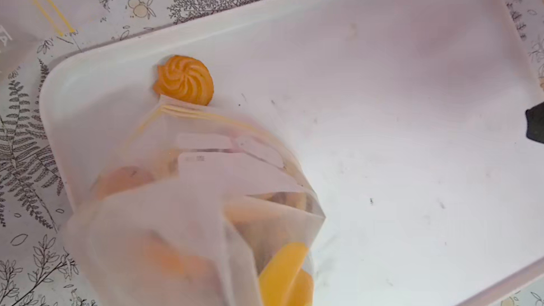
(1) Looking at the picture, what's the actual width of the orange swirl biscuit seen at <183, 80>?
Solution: Around 3.9 cm, I'd say.
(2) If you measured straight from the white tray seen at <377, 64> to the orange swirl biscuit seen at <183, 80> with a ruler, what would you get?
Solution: 15.5 cm or so.
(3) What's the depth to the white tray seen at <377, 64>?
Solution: Its depth is about 30.8 cm.
